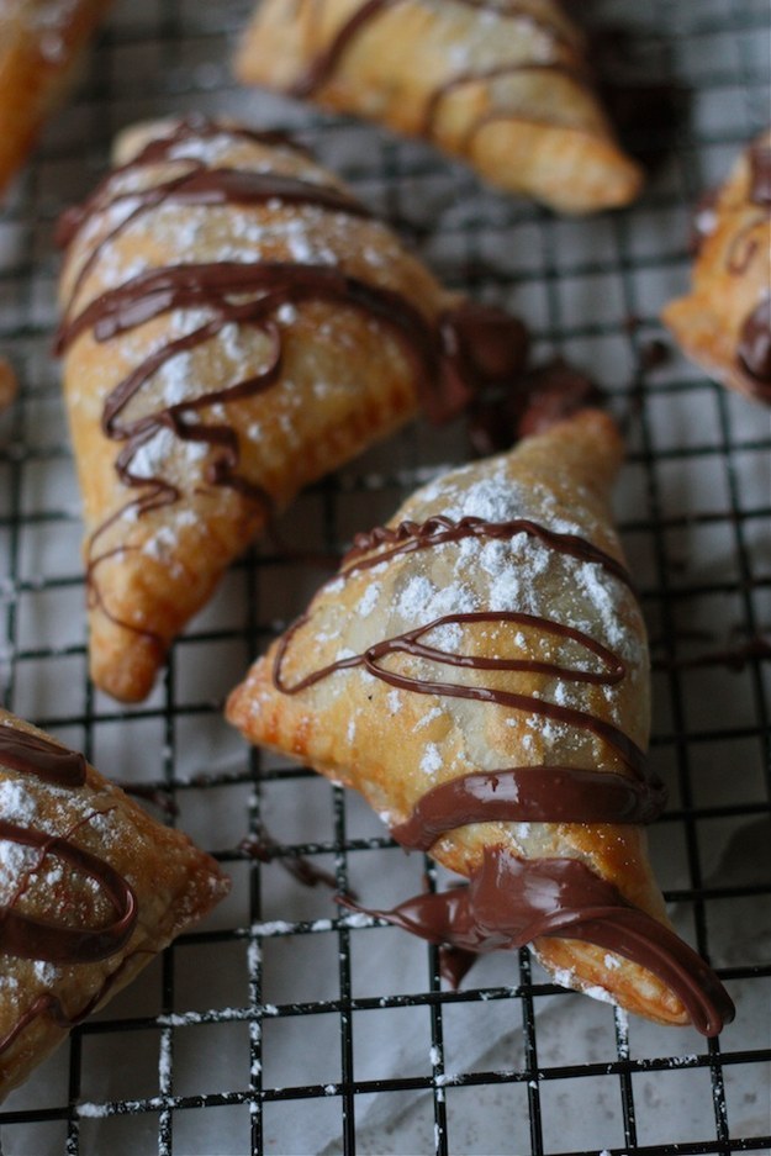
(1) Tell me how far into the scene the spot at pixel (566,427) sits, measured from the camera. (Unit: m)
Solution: around 0.357 m
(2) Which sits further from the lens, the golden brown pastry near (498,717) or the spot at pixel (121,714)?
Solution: the spot at pixel (121,714)
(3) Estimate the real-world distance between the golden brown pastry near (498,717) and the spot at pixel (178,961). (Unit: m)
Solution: around 0.072 m
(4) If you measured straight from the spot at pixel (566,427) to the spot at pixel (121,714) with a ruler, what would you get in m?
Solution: around 0.092 m
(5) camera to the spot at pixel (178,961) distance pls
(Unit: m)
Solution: around 0.331 m
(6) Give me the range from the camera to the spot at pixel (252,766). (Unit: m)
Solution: around 0.345 m
